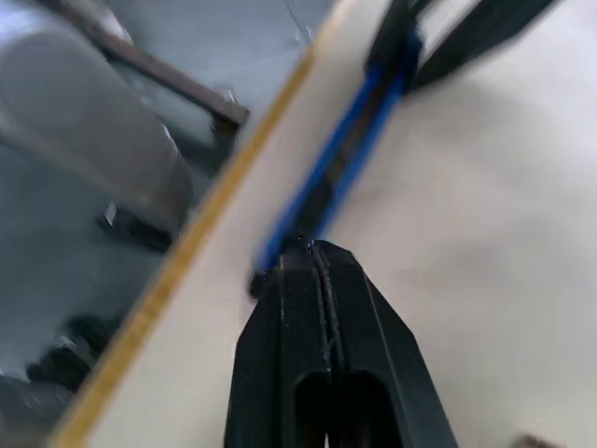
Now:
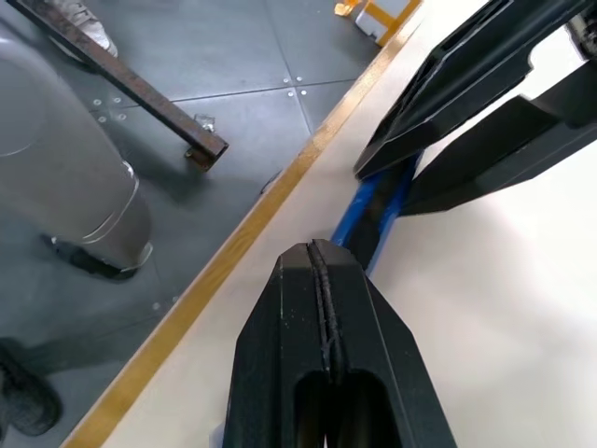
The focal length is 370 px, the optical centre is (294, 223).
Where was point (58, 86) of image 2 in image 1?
[94, 59]
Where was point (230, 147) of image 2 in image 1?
[252, 113]
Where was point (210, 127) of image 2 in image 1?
[230, 97]
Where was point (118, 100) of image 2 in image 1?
[141, 85]
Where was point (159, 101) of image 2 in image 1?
[178, 78]
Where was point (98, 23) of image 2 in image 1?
[110, 13]
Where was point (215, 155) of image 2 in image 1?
[239, 123]
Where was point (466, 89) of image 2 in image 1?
out of view
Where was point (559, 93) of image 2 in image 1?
out of view
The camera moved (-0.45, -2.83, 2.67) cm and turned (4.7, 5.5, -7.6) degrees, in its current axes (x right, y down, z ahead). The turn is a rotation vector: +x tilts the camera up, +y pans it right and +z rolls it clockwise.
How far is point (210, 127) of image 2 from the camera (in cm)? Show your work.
Match in image 1: (230, 97)
Lens distortion: small
With the camera's turn undone = (230, 97) rotated by (-4.7, -5.5, 7.6) degrees = (210, 118)
Parallax in y = 118 − 127 = -9 px, too small to triangulate
Depth by eye ≈ 84.5 cm
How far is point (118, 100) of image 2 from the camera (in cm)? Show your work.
Match in image 1: (141, 85)
Lens distortion: small
With the camera's turn undone = (141, 85) rotated by (-4.7, -5.5, 7.6) degrees = (121, 92)
Parallax in y = 92 − 100 = -8 px, too small to triangulate
Depth by eye ≈ 84.4 cm
